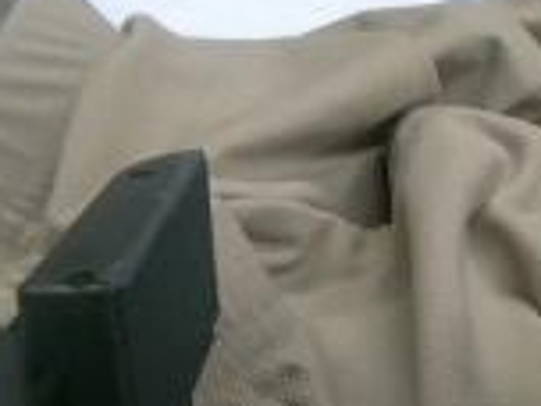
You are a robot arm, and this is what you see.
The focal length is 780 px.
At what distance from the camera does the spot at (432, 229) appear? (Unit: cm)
Close to 15.4 centimeters.
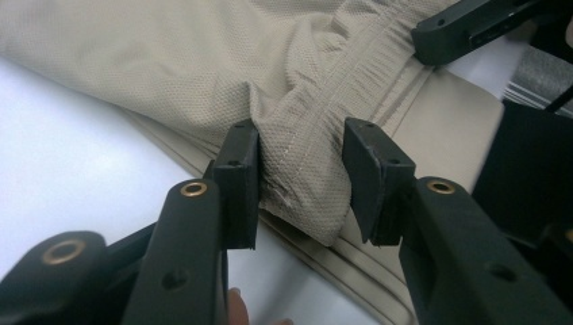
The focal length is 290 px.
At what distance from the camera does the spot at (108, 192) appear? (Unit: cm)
Close to 11.1 centimeters.
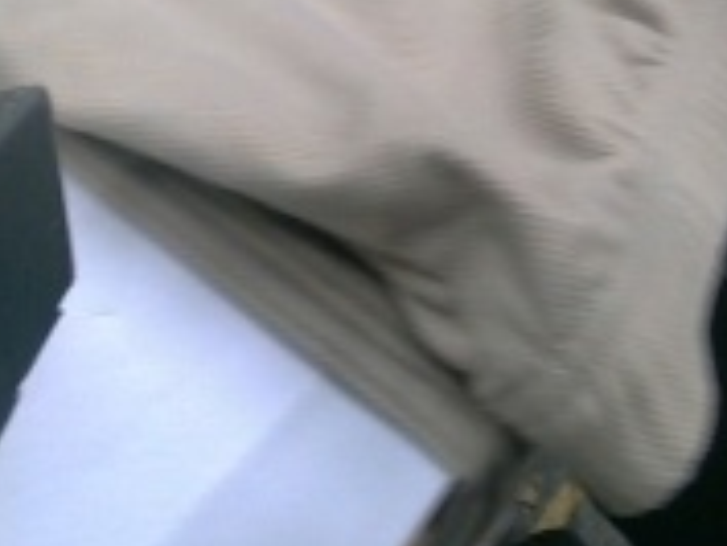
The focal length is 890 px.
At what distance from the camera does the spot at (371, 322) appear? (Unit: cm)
Close to 14.5 centimeters.
